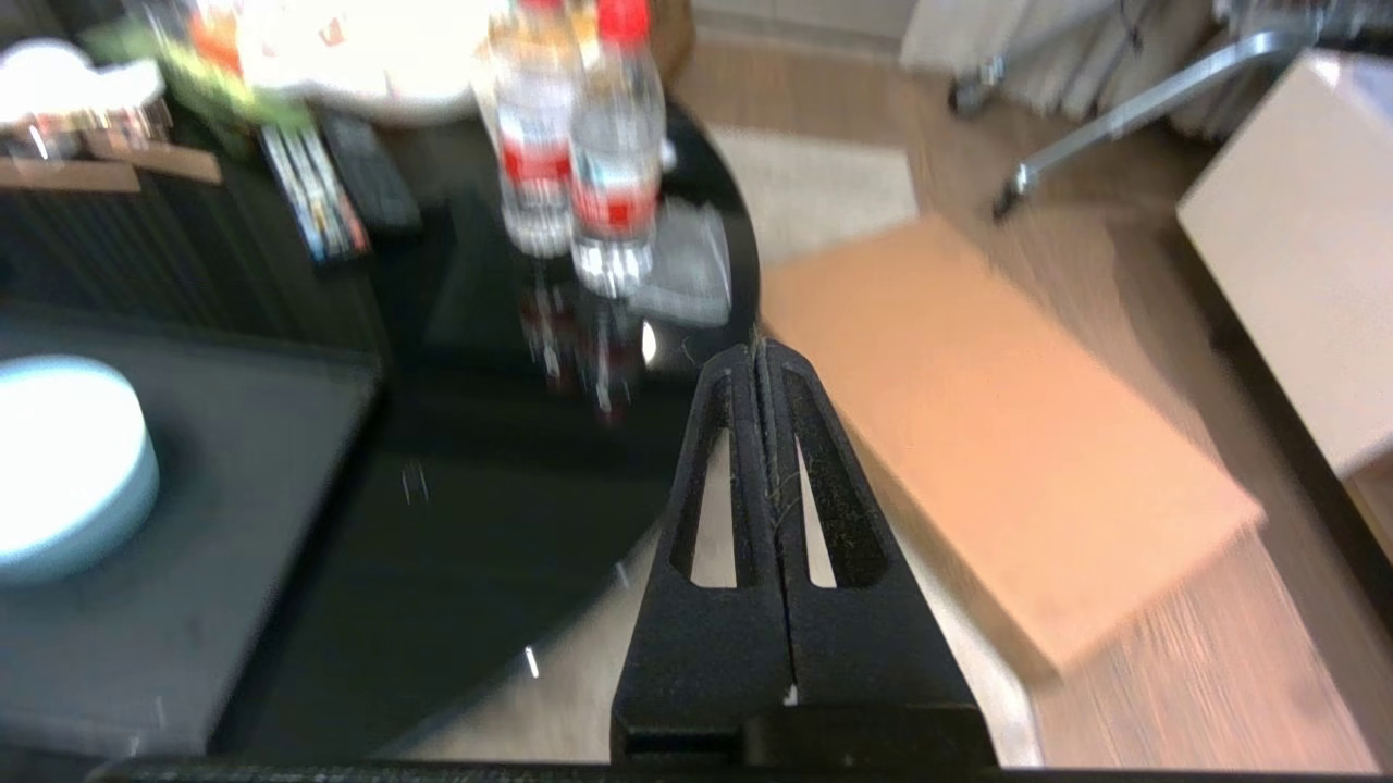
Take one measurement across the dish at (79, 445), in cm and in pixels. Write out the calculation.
Physical size ≈ 12.3 cm
Edge pixels: (79, 358), (79, 571)
Apparent size = 571 - 358 = 213 px
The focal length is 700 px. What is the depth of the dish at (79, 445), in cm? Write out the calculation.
Distance from the camera = focal length * physical size / apparent size = 700 * 12.3 / 213 = 40.4 cm
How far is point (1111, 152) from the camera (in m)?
1.66
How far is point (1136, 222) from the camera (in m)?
1.51
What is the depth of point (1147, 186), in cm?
159.8
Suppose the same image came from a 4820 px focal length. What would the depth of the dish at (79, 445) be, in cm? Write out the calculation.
Distance from the camera = focal length * physical size / apparent size = 4820 * 12.3 / 213 = 278.3 cm
